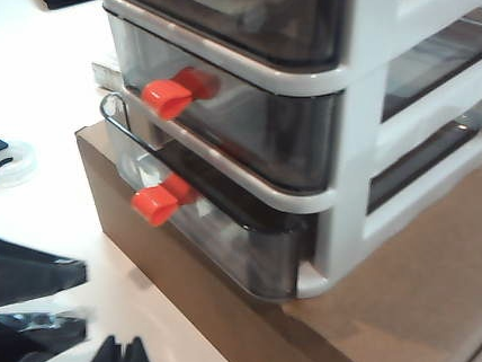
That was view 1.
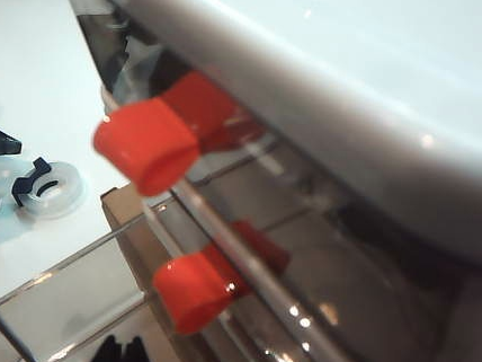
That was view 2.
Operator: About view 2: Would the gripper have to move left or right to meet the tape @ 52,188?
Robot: Pretty sure it's left.
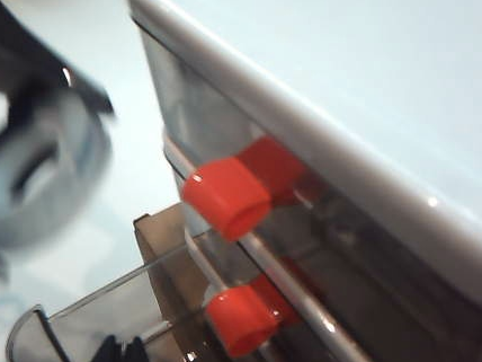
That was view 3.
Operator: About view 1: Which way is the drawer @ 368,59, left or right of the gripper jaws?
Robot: Right, I think.
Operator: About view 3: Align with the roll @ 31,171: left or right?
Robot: That's left.
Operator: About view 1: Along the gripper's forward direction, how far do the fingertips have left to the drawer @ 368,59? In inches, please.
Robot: The drawer @ 368,59: 3.3 inches.
